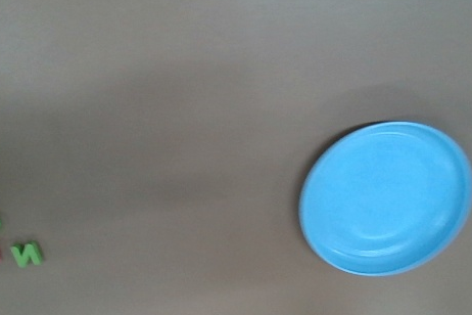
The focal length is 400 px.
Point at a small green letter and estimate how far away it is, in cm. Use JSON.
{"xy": [24, 253], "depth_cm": 50.2}
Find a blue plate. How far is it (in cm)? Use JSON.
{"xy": [387, 195], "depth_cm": 48.0}
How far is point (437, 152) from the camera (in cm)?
45.4
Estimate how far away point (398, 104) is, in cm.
44.1
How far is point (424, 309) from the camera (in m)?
0.55
